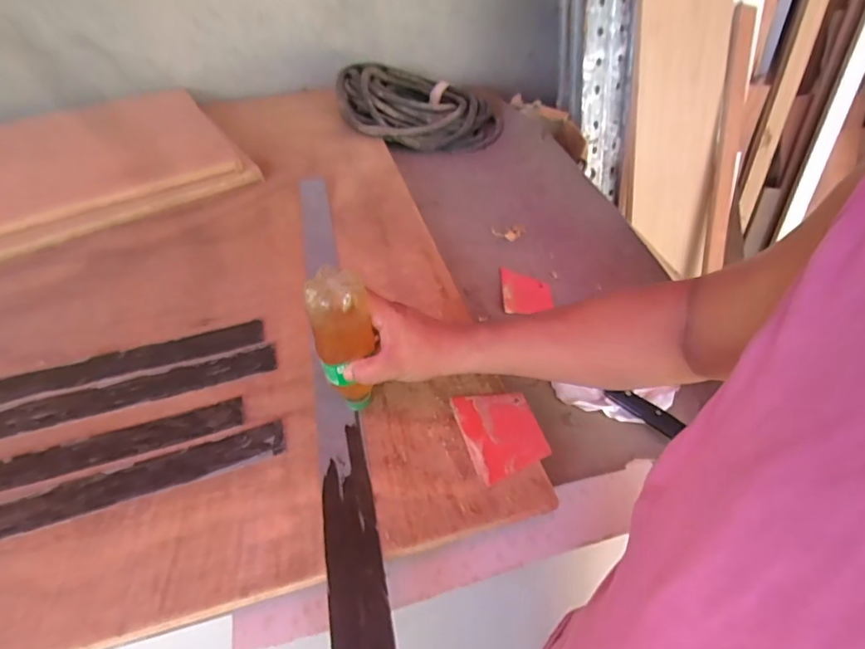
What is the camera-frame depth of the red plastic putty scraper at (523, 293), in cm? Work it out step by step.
Edge pixels: (501, 290), (551, 290)
Physical size across the view ≈ 7.9 cm
Size in pixels = 551 − 501 = 50 px
Focal length ≈ 490 px
Distance from the camera = focal length × physical size / size in pixels = 490 × 7.9 / 50 = 77.4 cm
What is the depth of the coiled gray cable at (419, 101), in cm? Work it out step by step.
Edge pixels: (336, 90), (499, 136)
Physical size across the view ≈ 39.2 cm
Size in pixels = √((499 − 336)² + (136 − 90)²) = 169 px
Distance from the camera = focal length × physical size / size in pixels = 490 × 39.2 / 169 = 113.7 cm
